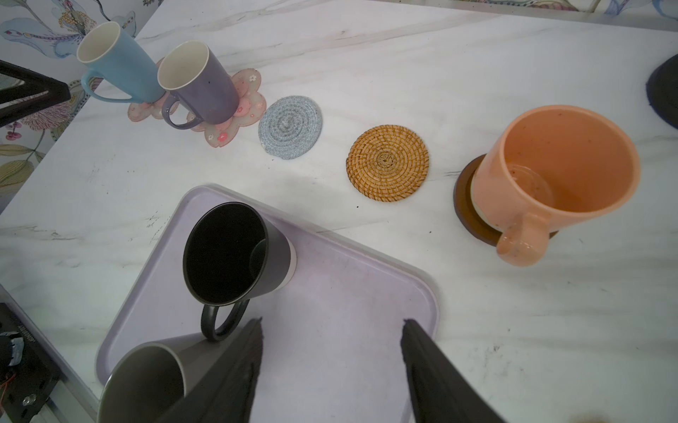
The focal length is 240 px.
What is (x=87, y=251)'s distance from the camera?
39.1 cm

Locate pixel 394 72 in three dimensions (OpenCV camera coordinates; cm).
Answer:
(10.0, -18.8, 36.9)

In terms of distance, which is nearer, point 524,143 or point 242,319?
point 524,143

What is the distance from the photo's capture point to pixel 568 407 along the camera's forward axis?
21.4cm

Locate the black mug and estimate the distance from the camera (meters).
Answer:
(234,256), 0.285 meters

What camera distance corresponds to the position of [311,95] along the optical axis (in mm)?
391

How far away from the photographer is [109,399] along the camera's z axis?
0.634 feet

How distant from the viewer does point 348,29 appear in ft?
1.38

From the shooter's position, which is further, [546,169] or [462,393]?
[546,169]

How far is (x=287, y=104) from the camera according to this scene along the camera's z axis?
389 mm

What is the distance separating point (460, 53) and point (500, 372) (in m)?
0.38

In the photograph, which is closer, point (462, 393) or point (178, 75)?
point (462, 393)

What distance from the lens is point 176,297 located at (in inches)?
12.92

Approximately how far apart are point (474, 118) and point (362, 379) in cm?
33.0

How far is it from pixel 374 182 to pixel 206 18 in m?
0.53

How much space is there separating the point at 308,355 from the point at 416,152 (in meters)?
0.27

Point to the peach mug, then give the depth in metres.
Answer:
(561,176), 0.235 metres

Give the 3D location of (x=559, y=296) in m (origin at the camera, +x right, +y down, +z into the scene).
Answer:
(0.232, 0.089, 0.240)

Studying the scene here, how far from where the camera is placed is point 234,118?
41.0 cm

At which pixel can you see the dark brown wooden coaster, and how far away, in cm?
(465,208), 27.5 cm
